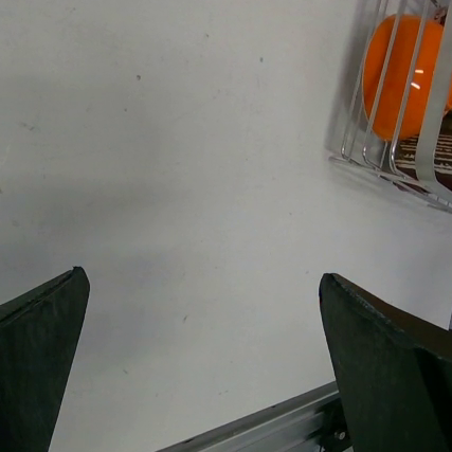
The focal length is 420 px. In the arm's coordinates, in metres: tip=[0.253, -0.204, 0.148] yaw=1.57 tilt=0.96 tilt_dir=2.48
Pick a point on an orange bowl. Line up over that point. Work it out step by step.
Orange bowl: at (396, 67)
Spot straight below the gripper: (62, 227)
Error right in the image ≈ 0.267 m
Error up in the image ≈ 0.121 m
Image right, in the arm's axes = (cos(yaw), sin(yaw)) = (cos(1.57), sin(1.57)) = (0.001, 1.000)
Image up, in the arm's axes = (-sin(yaw), cos(yaw)) = (-1.000, 0.001)
Move = error right · image right + error up · image up = 0.267 · (0.001, 1.000) + 0.121 · (-1.000, 0.001) = (-0.121, 0.267) m
New position = tip + move = (0.253, -0.204) + (-0.121, 0.267) = (0.132, 0.063) m
Distance to move = √((-0.121)² + 0.267²) = 0.293 m
Lined up to begin with (within 0.02 m)? 0.293 ≥ 0.02, so no
